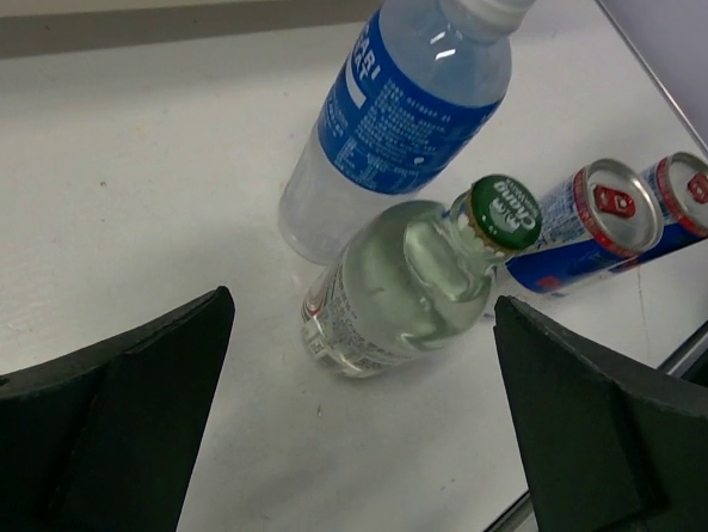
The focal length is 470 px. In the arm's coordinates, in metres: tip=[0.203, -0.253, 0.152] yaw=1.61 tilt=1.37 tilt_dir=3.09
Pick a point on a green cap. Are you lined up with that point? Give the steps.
Green cap: pixel (503, 209)
Going straight down, the gripper lands at: (269, 381)
Error right in the image: about 0.034 m
Error up in the image: about 0.027 m
Image right, in the arm's axes = (cos(yaw), sin(yaw)) = (cos(1.61), sin(1.61)) = (-0.039, 0.999)
Image up, in the arm's axes = (-sin(yaw), cos(yaw)) = (-0.999, -0.039)
Move = error right * image right + error up * image up = 0.034 * (-0.039, 0.999) + 0.027 * (-0.999, -0.039) = (-0.028, 0.033) m
New position = tip + move = (0.203, -0.253) + (-0.028, 0.033) = (0.175, -0.220) m
Distance to move = sqrt((-0.028)^2 + 0.033^2) = 0.043 m
Lined up (within 0.02 m)? 0.043 >= 0.02, so no
